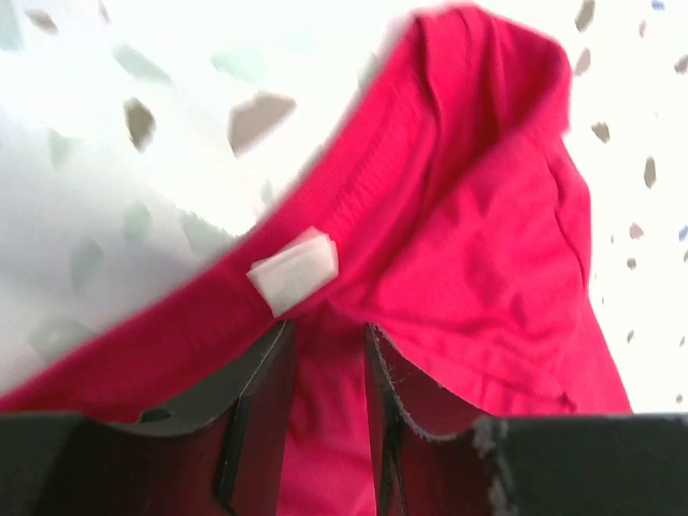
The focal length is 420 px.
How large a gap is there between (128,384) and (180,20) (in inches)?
4.28

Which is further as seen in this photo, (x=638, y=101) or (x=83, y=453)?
(x=638, y=101)

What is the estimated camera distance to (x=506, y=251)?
0.19 meters

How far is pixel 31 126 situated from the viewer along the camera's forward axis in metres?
0.11

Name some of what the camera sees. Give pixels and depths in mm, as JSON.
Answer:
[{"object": "white neck label", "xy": [292, 270], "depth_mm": 145}]

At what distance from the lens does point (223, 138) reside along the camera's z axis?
0.13 metres

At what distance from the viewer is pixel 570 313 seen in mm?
211

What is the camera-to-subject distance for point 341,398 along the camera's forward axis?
0.520 feet

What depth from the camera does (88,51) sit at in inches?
4.37

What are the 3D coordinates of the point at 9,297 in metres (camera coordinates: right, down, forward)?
(-0.091, 0.010, 0.111)

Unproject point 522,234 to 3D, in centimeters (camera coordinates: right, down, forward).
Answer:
(7.9, -1.2, 19.2)

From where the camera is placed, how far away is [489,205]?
0.18 m

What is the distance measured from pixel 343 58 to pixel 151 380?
125mm

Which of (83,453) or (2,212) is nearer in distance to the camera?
(83,453)

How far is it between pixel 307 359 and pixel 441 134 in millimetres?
103

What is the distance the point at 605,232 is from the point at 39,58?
0.899ft

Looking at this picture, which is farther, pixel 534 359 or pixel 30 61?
pixel 534 359

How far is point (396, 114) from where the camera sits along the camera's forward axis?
0.523 feet
